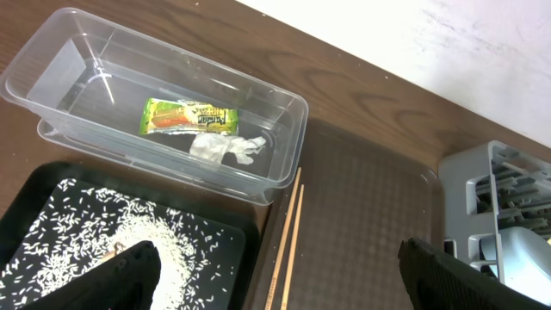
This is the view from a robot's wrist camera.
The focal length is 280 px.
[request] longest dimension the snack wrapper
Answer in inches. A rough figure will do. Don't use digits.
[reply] five inches
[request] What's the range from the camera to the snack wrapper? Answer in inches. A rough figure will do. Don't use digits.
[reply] sixteen inches
